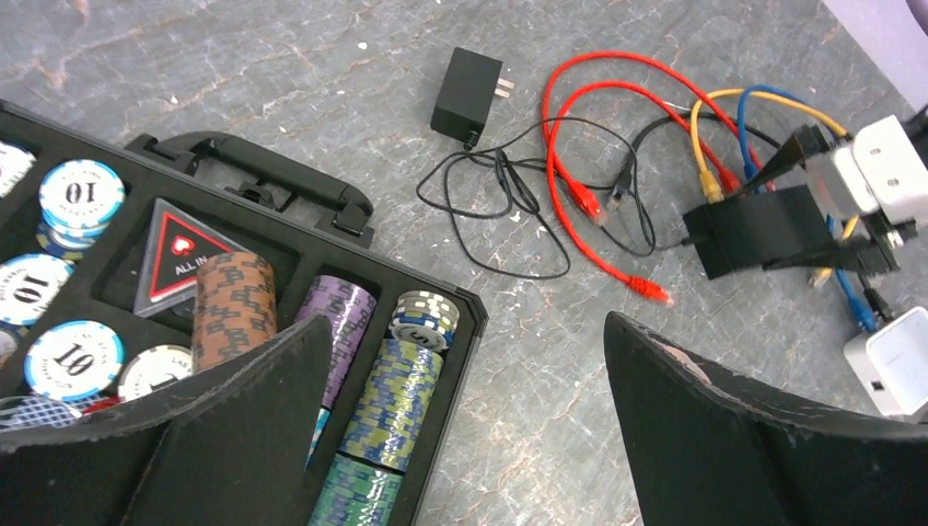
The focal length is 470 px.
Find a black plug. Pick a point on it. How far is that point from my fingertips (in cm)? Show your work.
Where the fingertips would meet: at (465, 323), depth ≈ 14.9 cm
Black plug: at (472, 84), depth ≈ 39.3 cm
Forward = object depth - fingertip depth = 39.3 - 14.9 = 24.4 cm
Right of the fingertips ≈ 0.2 cm
Down from the fingertips ≈ -16.8 cm
Total distance = sqrt(forward^2 + right^2 + down^2) = sqrt(24.4^2 + 0.2^2 + (-16.8)^2) = 29.6 cm
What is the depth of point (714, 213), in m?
0.417
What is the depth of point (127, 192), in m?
0.280
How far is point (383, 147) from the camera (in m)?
0.387
